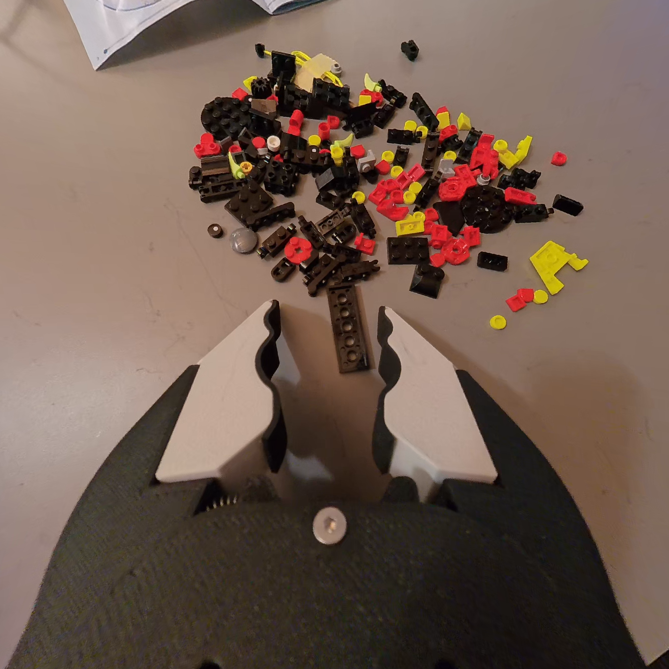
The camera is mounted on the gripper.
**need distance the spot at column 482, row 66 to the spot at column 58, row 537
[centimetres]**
37.8

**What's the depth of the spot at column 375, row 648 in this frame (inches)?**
1.5

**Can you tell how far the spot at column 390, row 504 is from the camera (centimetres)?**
5.4

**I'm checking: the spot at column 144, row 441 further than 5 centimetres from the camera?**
Yes

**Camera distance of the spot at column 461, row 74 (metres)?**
0.202

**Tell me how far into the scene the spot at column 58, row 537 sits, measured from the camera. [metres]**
0.126

